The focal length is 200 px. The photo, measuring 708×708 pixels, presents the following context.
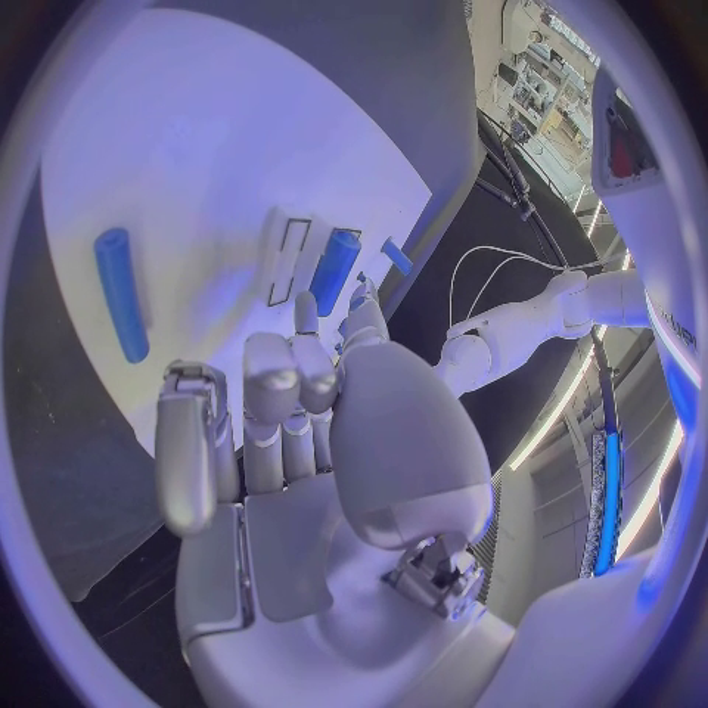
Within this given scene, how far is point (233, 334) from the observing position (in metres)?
0.13

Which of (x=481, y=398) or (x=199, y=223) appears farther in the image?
(x=481, y=398)

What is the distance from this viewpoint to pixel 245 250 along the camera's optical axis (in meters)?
0.10

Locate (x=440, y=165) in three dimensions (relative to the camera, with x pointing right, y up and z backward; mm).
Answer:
(137, 218, -221)

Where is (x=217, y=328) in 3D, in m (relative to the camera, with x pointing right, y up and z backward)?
(-0.085, 0.013, -0.116)

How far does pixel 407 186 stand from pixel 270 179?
0.585ft

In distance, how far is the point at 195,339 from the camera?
0.344 ft

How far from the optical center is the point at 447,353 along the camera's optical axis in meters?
0.32

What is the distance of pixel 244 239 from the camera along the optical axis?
0.10 metres

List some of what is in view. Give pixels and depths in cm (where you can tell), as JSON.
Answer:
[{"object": "blue cylinder", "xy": [121, 292]}, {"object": "block", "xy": [334, 269], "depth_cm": 14.1}]

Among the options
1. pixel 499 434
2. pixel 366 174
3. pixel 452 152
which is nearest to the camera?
pixel 366 174

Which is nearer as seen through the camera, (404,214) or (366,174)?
(366,174)

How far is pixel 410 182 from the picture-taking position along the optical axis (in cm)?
19.3

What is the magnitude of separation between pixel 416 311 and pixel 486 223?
1.204ft

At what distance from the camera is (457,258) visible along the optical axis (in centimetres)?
59.8

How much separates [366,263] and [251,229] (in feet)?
0.56

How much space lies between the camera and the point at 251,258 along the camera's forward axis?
0.349 feet

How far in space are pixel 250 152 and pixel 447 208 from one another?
0.49 m
